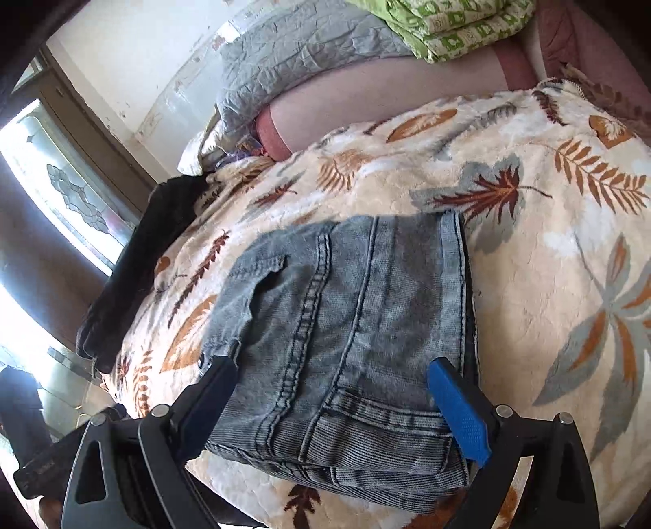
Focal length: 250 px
Could you estimate how far point (334, 202) is from the camera? Answer: 33 centimetres
Tell me how much more distant point (308, 313) is than point (379, 396). Answer: 5 centimetres
What's the depth to point (509, 197)? Answer: 18 centimetres
Could you figure out which of point (231, 322) and point (305, 172) is farther away? Answer: point (305, 172)
Looking at this photo, what's the depth of point (402, 451)? Answer: 9 centimetres
Distance between point (379, 396) and point (402, 451) please Answer: 3 centimetres
Between point (308, 313) and point (509, 197), what's the distance? Answer: 21 centimetres
Checking: how far is point (334, 202) from point (231, 322)? Answer: 21 centimetres
